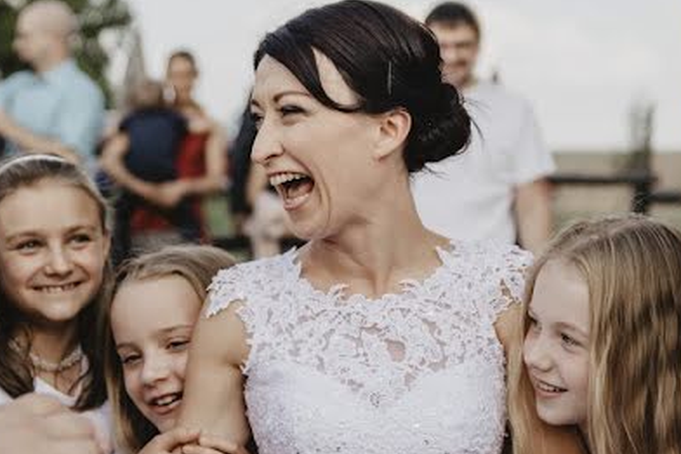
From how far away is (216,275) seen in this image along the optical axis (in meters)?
3.16

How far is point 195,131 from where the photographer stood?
32.5 feet

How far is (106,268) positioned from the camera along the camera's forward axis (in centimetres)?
348

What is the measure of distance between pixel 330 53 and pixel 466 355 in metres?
0.69

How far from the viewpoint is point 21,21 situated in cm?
797

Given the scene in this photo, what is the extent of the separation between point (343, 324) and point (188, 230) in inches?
271

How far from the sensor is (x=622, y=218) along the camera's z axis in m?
3.06

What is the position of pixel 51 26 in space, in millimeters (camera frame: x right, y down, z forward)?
(-1661, -1146, 7989)

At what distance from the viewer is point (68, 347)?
11.4 ft

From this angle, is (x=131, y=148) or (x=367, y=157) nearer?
(x=367, y=157)

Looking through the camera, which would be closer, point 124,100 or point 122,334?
point 122,334

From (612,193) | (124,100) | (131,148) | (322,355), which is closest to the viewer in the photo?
(322,355)

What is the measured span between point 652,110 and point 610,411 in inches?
557

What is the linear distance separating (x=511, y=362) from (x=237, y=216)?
28.2ft

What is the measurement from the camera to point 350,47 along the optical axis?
292 cm

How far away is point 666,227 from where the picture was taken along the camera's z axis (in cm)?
304

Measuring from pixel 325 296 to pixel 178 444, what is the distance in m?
0.44

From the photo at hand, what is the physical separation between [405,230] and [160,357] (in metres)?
0.63

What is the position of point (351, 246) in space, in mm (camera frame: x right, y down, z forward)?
(24, 41, 2995)

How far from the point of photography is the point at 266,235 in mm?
11022

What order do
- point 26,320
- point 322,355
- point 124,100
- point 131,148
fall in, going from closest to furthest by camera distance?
point 322,355
point 26,320
point 131,148
point 124,100

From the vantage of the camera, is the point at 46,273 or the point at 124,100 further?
the point at 124,100

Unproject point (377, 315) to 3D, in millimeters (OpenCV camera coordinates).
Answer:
(77, 184, 2906)
